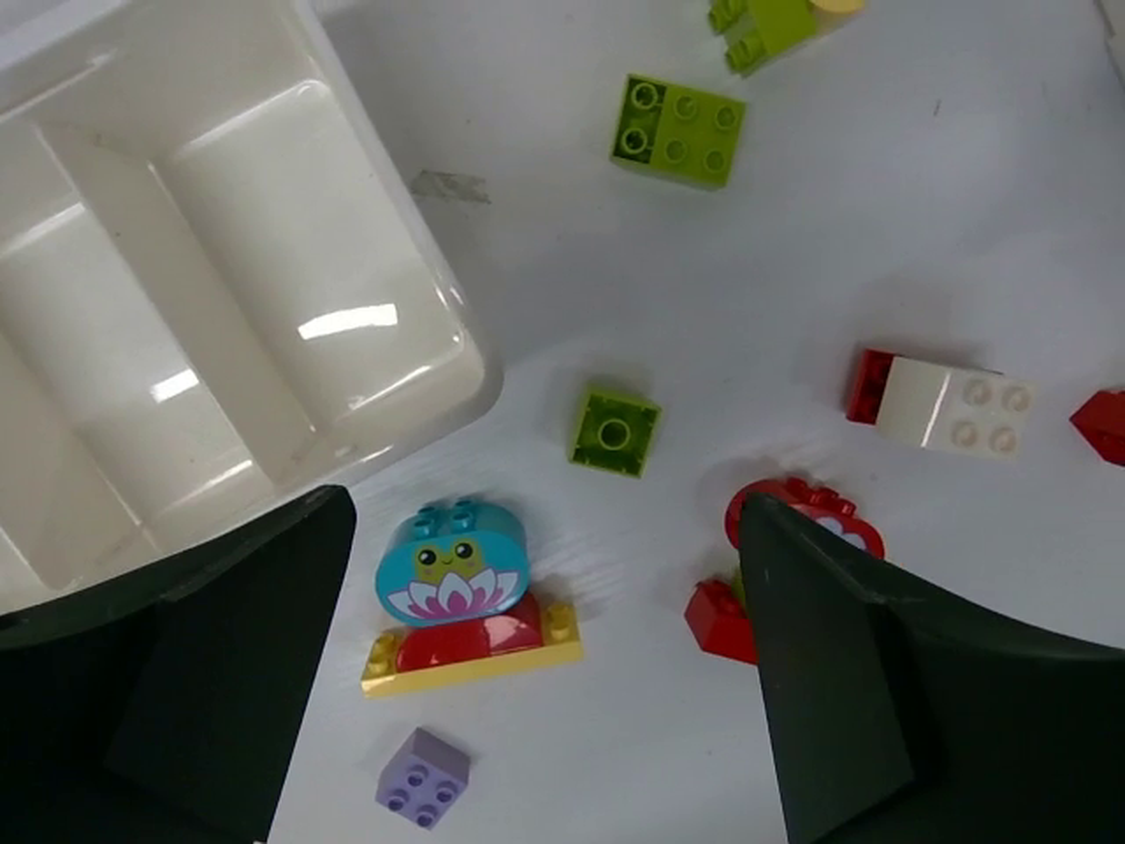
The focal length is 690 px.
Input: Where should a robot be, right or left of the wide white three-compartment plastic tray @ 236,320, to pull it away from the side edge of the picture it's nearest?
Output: right
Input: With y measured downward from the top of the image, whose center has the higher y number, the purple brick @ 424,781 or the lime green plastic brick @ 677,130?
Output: the purple brick
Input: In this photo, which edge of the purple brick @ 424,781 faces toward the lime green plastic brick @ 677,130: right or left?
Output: right
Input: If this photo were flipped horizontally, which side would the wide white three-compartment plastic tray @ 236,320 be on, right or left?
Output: right
